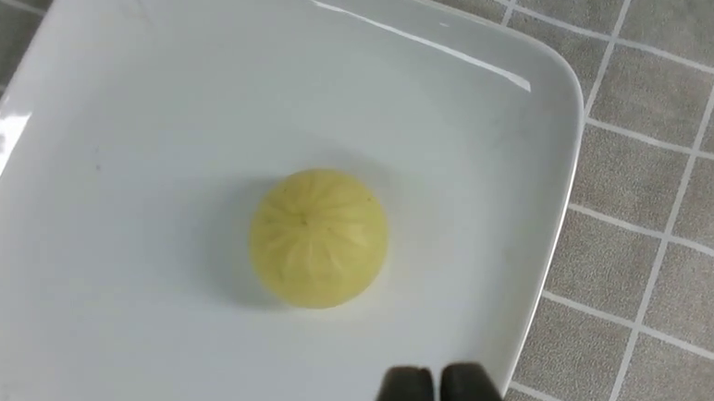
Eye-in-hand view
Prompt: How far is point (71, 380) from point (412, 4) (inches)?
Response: 8.4 inches

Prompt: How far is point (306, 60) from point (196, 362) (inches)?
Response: 5.5 inches

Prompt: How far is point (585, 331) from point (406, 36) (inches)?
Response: 5.9 inches

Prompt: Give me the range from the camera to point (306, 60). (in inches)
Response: Roughly 14.9 inches.

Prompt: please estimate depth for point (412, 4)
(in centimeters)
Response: The depth is 36.8 centimeters.

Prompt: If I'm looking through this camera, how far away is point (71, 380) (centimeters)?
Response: Roughly 35.1 centimeters.

